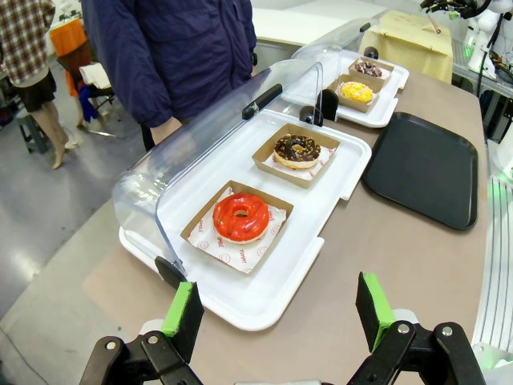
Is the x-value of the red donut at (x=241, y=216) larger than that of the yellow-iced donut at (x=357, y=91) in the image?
no

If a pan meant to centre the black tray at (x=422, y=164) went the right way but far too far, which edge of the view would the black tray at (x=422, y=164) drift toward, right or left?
left

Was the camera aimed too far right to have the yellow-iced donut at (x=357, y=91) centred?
no

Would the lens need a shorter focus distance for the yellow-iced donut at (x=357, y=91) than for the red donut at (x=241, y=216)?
no

